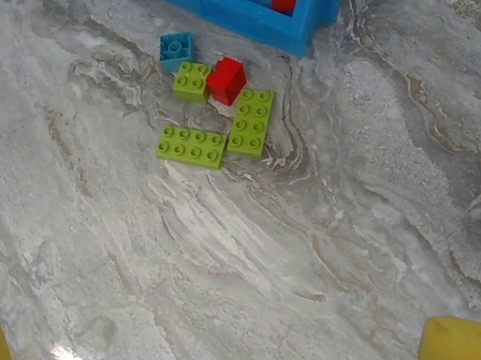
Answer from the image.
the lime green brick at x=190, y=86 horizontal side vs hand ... Left.
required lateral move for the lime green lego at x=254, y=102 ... Right.
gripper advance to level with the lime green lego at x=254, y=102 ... 12.5 inches.
